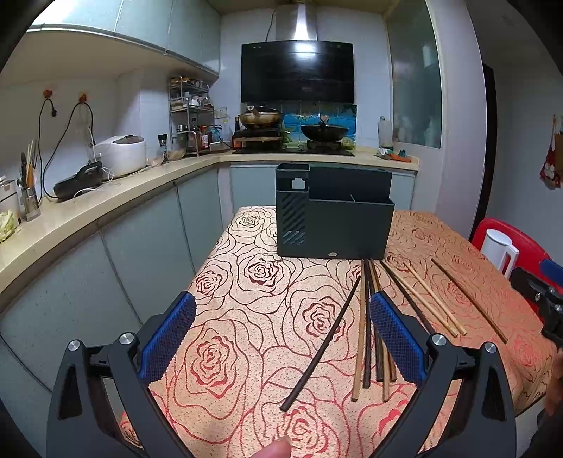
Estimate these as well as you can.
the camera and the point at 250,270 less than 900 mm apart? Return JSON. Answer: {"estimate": true}
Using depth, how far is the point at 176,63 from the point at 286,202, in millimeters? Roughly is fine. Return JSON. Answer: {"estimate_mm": 1321}
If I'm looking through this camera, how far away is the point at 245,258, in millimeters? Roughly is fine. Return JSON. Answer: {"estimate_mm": 406}
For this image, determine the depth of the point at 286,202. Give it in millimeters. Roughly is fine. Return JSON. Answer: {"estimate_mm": 362}
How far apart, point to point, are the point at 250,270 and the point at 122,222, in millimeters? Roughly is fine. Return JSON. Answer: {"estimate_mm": 469}
